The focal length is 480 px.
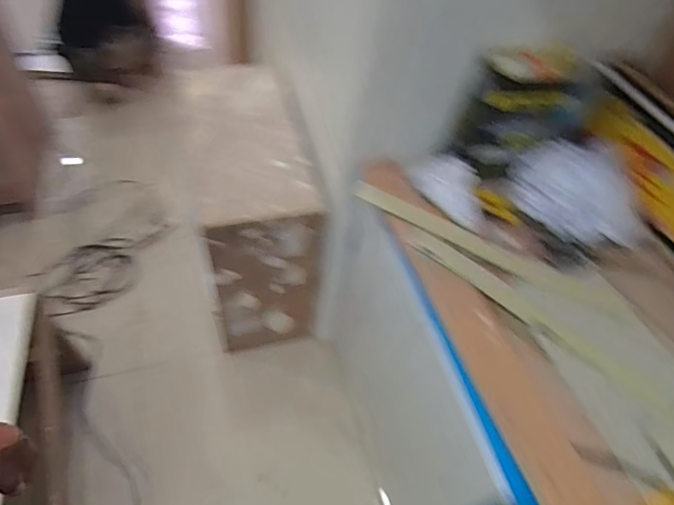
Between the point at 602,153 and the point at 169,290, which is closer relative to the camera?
the point at 602,153

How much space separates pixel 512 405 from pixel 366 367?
2.607 ft

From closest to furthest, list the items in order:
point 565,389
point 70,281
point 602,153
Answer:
point 565,389
point 602,153
point 70,281

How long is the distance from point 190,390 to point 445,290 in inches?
40.74

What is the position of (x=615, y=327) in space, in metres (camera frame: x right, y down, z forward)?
(0.463, 0.124, 0.848)

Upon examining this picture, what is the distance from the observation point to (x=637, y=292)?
2.833 feet

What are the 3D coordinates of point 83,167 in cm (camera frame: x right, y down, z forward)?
(-108.9, -36.7, 197.8)

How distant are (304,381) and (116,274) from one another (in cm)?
77.7

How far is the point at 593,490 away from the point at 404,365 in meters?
0.816

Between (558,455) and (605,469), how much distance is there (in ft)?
0.191

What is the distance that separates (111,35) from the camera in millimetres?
2068

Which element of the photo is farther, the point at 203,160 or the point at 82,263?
the point at 82,263

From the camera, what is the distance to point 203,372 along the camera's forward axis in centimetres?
159.0

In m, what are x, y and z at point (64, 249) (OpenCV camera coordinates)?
(-1.028, -0.013, 1.754)

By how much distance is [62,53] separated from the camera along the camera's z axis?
201.8 centimetres

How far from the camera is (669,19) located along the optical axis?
85.3cm

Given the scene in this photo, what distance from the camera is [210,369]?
5.240 ft

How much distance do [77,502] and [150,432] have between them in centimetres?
24.8

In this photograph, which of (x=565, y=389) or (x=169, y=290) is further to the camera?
(x=169, y=290)

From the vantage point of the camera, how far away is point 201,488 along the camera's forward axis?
1409 millimetres

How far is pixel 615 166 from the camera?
36.77 inches

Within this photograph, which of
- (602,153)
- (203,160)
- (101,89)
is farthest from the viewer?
(101,89)

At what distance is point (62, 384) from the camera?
4.821ft
